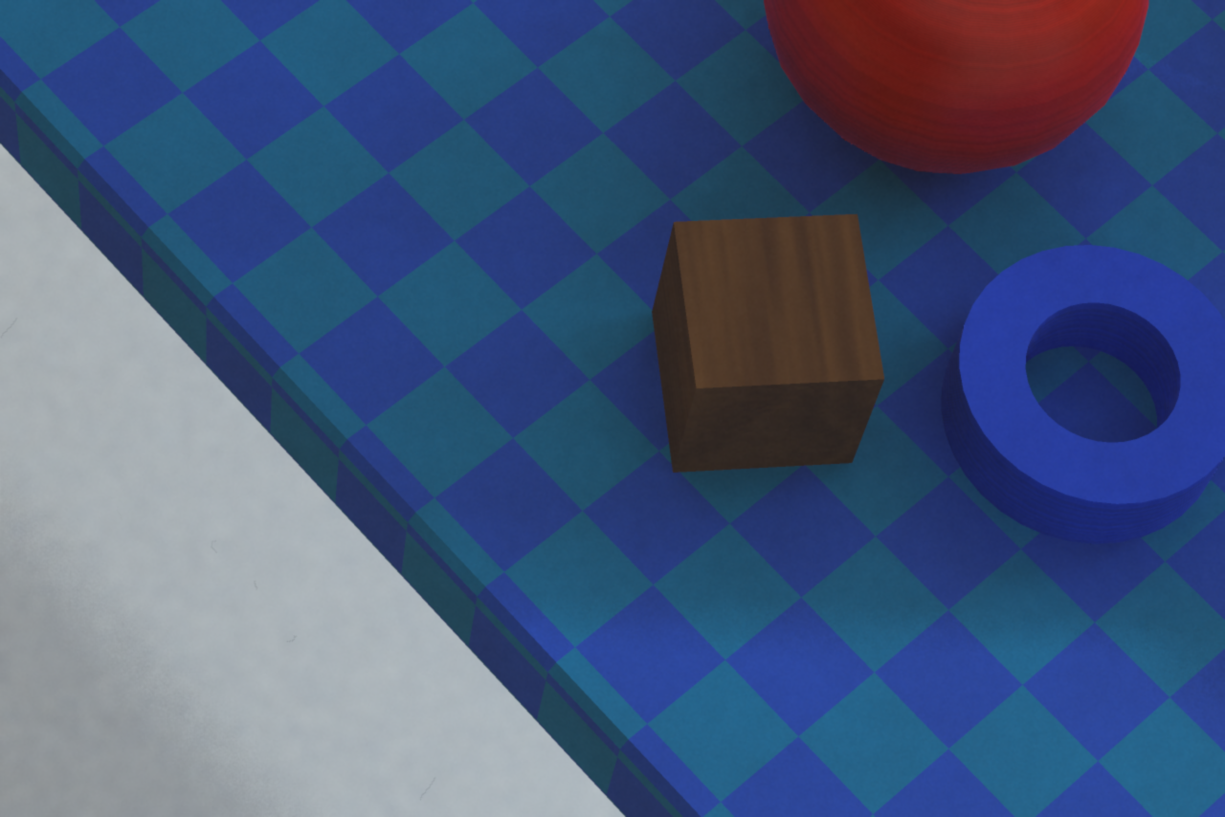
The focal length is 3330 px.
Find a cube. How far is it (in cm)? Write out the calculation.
Position in the image: (766, 342)
Endpoints: (761, 218), (774, 466)
Size in pixels = sqrt((774 - 761)**2 + (466 - 218)**2) = 248 px
Actual size ~ 5.2 cm
Depth = focal length * actual size / size in pixels = 3330 * 5.2 / 248 = 69.8 cm
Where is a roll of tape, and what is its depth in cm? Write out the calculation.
Position in the image: (1062, 462)
Endpoints: (1082, 245), (1082, 541)
Size in pixels = 541 - 245 = 296 px
Actual size ~ 6.2 cm
Depth = focal length * actual size / size in pixels = 3330 * 6.2 / 296 = 69.8 cm
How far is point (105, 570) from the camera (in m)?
1.48
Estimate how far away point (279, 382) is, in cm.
67.7
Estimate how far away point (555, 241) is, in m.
0.70
